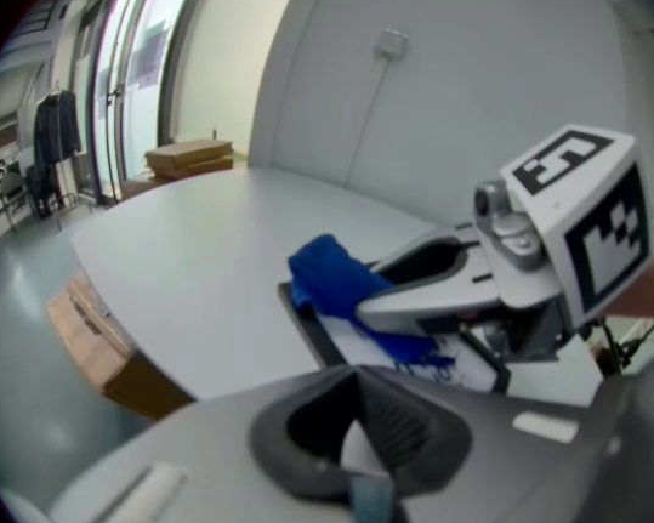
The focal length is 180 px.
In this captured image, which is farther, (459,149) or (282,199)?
(459,149)

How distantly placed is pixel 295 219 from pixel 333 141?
41.0cm

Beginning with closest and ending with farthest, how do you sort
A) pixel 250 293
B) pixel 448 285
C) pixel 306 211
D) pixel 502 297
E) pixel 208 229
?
pixel 502 297, pixel 448 285, pixel 250 293, pixel 208 229, pixel 306 211

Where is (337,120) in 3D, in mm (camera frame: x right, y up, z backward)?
(23, 451, -513)

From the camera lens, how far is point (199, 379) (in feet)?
0.306

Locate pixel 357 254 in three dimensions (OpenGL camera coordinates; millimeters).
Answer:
(42, 10, -253)

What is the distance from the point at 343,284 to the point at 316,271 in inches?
0.87

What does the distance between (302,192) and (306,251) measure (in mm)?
360

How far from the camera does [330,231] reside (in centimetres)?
29.5

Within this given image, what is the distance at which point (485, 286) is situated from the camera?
0.245 ft

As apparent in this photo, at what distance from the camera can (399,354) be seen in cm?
12.0

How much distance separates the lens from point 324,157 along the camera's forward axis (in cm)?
58.3

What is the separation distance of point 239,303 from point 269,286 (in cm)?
3.3

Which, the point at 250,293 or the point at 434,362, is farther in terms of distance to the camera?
the point at 250,293

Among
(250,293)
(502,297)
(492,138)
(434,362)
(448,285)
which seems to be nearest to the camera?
(502,297)

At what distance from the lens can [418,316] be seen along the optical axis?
0.313ft

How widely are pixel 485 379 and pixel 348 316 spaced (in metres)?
0.145

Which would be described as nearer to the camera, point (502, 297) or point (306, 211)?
point (502, 297)

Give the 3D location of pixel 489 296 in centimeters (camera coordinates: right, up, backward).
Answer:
(8.1, -1.7, -6.9)

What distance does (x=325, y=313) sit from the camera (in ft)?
0.455

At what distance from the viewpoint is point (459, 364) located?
0.402 ft

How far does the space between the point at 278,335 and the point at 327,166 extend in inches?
23.68

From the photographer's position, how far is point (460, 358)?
12.8 cm
